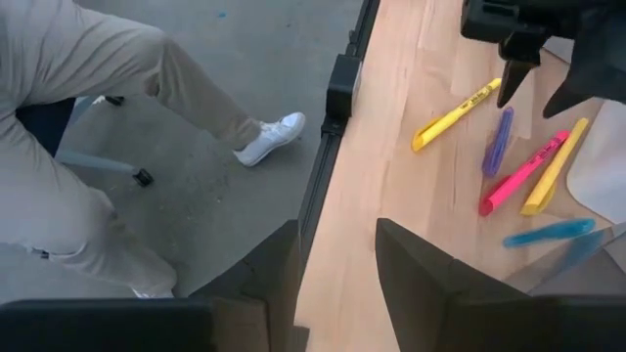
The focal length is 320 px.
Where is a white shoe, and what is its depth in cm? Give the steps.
Pixel: (269, 138)
Edges: (235, 157), (302, 114)
Span in the image = √((302 − 235)² + (157 − 114)²) = 80 px
Physical span ≈ 29.0 cm
Depth = focal length × physical span / span in the image = 320 × 29.0 / 80 = 116.0 cm
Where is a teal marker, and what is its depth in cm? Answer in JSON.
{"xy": [548, 233], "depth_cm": 30.0}
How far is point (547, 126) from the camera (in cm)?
34.3
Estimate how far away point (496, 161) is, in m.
0.32
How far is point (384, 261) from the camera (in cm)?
9.5
